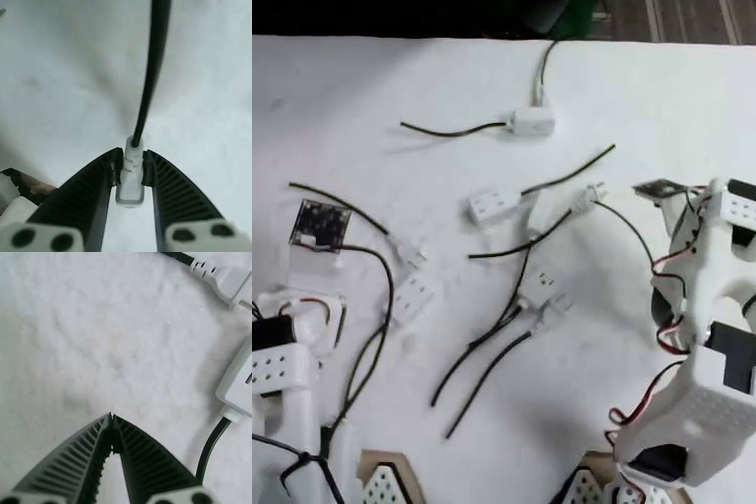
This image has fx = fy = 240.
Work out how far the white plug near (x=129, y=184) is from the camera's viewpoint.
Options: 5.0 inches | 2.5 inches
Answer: 5.0 inches
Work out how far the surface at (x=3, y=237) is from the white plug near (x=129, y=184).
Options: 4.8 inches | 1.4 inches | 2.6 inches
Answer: 2.6 inches
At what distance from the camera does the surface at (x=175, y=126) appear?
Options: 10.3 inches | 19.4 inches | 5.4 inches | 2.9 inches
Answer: 5.4 inches
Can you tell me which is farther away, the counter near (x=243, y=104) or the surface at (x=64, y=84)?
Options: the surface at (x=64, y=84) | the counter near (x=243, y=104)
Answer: the surface at (x=64, y=84)
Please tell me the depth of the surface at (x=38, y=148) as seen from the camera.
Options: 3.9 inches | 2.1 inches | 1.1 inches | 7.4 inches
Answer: 7.4 inches
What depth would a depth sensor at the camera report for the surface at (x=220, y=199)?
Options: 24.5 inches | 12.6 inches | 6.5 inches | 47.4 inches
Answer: 6.5 inches
